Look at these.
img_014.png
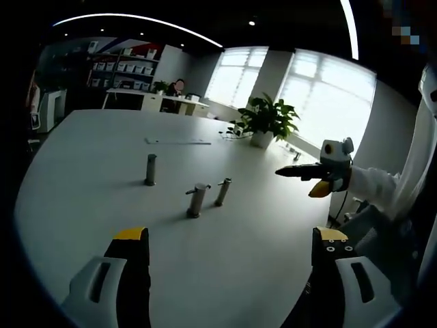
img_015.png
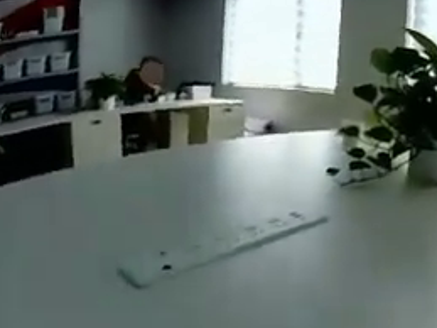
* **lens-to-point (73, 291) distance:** 32.1 cm
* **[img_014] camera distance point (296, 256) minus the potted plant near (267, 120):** -60.9 cm
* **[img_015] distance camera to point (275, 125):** 369.7 cm
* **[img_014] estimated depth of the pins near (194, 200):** 23.3 cm
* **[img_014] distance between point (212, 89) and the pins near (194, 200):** 438.6 cm
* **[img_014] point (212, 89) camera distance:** 390.5 cm
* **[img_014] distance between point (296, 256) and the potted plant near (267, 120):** 77.1 cm
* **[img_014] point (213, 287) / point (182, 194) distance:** 19.5 cm
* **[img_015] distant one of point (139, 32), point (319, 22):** Point (139, 32)
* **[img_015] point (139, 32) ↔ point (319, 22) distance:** 309.2 cm
